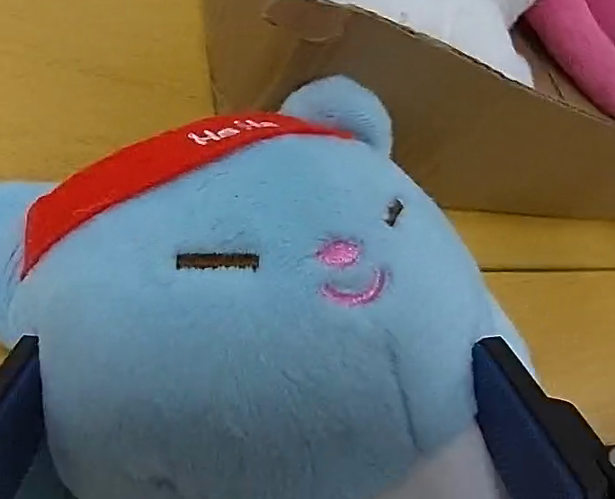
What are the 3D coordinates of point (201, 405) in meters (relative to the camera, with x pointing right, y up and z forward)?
(-0.017, -0.026, 0.088)

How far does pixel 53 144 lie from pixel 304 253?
0.11m

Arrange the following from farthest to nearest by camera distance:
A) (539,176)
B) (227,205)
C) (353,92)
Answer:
(539,176) > (353,92) > (227,205)

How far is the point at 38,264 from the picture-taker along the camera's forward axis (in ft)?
0.33

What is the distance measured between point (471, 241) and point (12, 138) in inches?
7.33

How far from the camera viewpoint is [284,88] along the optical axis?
0.488 feet

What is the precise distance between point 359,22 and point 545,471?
10.6 cm

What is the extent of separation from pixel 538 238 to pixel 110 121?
0.672 ft

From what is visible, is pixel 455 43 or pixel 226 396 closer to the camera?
pixel 226 396

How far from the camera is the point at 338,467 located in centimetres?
9.4

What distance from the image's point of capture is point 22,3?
18.1 cm

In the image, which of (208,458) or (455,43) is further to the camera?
(455,43)

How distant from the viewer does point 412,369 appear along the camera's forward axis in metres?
0.10

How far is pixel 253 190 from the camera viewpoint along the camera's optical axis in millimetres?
103

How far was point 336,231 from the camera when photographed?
0.10 m

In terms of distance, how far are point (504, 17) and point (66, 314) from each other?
0.19 metres

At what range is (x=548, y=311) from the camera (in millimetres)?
239

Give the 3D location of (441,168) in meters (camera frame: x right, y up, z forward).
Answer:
(0.050, 0.029, 0.201)

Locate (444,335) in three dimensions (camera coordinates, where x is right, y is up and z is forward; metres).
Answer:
(0.026, -0.017, 0.104)

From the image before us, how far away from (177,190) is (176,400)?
0.04 meters

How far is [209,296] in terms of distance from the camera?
93 mm

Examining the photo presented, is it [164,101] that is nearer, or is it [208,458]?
[208,458]

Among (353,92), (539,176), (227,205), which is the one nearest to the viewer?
(227,205)
